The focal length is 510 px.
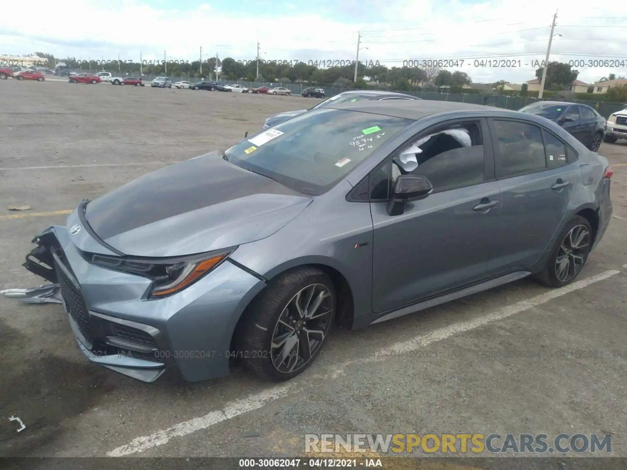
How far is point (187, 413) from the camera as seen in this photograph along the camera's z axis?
2.83m

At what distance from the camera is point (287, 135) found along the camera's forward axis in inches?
161

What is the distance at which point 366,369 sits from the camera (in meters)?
3.33

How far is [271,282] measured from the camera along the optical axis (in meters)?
2.85

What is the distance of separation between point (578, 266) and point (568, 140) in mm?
1243

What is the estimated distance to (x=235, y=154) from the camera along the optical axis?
13.5ft

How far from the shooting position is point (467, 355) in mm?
3596

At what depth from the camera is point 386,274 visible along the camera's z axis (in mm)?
3385

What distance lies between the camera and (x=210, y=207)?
10.0ft

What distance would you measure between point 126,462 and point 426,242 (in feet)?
7.47

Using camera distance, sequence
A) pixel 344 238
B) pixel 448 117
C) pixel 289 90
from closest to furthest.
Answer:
1. pixel 344 238
2. pixel 448 117
3. pixel 289 90

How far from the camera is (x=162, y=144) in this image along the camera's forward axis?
41.0ft

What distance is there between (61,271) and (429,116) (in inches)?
107

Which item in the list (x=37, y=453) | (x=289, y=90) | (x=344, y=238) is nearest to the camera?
(x=37, y=453)

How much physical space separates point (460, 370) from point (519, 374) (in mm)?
397

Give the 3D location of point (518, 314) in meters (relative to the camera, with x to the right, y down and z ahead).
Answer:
(1.74, 0.68, 4.29)

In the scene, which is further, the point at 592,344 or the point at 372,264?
the point at 592,344

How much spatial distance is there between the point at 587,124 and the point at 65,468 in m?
16.0

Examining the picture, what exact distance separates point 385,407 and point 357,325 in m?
0.61

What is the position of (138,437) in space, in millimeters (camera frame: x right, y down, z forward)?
(-906, 1048, 2619)

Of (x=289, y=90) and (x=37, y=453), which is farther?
(x=289, y=90)

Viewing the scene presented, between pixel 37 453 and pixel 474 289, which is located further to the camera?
pixel 474 289

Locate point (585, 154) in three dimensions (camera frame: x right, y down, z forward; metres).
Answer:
(2.59, -0.77, 4.82)
